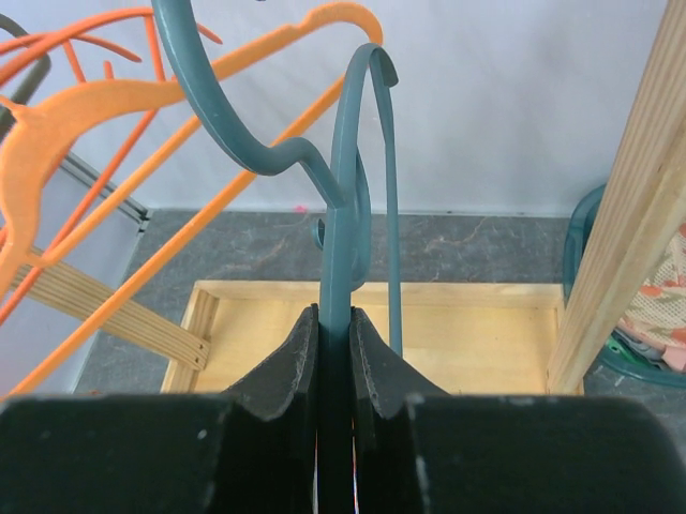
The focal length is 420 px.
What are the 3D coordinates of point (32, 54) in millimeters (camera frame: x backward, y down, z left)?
(-261, -128, 194)

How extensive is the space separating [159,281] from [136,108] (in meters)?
0.631

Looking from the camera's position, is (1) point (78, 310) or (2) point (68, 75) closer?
(1) point (78, 310)

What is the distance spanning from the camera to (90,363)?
2.526 ft

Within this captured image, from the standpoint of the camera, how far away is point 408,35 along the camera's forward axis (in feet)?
1.389

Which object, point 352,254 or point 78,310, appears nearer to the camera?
point 352,254

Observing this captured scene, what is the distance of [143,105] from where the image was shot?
237 millimetres

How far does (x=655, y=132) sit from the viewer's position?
14.5cm

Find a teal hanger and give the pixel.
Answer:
[346, 193]

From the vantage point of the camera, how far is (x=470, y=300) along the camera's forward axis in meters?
0.565

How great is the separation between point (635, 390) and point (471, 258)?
0.841 feet

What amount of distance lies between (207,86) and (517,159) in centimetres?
53.7

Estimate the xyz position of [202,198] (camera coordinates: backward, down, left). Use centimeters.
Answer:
(-84.1, -12.0, 28.0)

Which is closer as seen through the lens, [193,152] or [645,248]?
[645,248]

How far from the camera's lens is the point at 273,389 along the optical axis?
0.259 ft

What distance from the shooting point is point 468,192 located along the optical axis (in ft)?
2.060

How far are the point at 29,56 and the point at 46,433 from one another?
1.042 ft

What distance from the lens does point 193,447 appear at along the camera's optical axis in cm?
3.2
